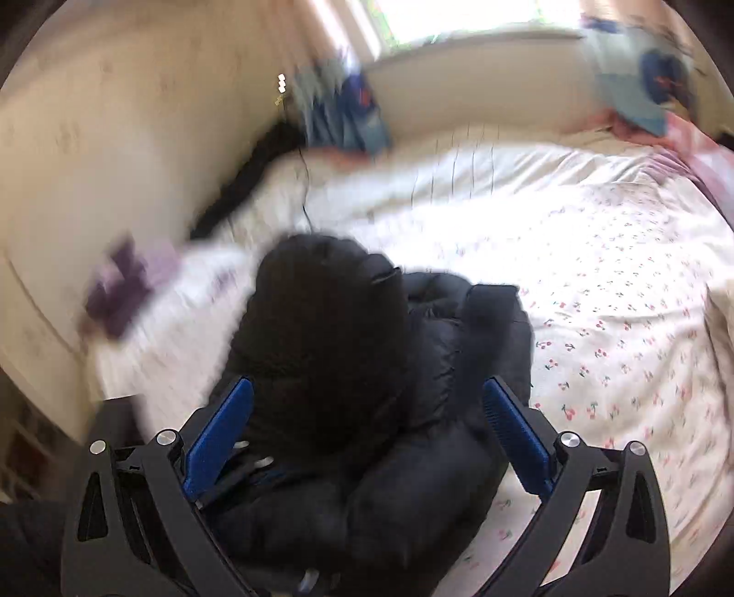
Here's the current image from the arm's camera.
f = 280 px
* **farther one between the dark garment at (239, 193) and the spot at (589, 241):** the dark garment at (239, 193)
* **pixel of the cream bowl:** not in this picture
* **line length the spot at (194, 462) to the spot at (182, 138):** 1421 mm
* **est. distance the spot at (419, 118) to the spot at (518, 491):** 1148 mm
